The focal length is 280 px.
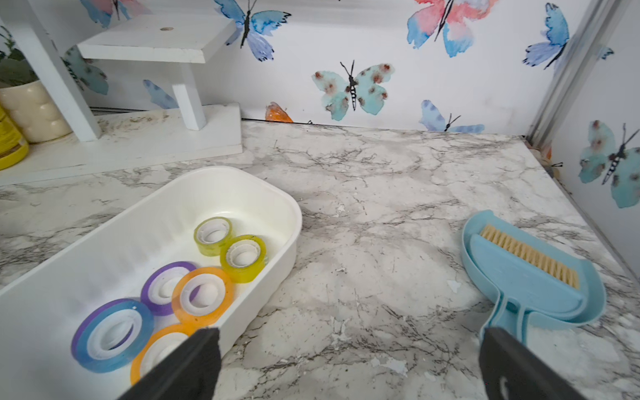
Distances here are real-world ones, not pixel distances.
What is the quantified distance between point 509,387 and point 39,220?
0.493m

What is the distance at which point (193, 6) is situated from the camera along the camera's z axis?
461 mm

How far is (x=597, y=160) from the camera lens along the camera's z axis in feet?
1.332

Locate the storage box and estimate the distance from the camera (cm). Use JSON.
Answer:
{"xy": [240, 194], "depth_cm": 34.4}

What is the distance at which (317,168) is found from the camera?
0.439 metres

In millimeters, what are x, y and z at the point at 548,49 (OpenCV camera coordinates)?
(389, -239, 432)

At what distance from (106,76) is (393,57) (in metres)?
0.543

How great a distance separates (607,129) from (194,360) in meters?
0.588

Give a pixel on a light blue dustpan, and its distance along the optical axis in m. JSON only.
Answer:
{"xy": [533, 281], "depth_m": 0.279}

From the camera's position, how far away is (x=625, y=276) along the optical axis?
0.297 metres

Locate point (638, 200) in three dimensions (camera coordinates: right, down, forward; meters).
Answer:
(0.438, 0.000, 0.346)

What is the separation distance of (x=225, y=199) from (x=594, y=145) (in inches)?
22.36

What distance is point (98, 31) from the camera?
506mm

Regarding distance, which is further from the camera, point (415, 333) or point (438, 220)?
point (438, 220)

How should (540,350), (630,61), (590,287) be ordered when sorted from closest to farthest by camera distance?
(540,350) → (590,287) → (630,61)

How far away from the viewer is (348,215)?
370 mm

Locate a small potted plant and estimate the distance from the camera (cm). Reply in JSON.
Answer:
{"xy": [28, 109], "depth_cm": 42.3}

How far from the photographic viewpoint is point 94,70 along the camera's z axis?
0.554 meters

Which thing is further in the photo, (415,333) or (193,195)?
(193,195)

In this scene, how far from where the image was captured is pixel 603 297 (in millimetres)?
262
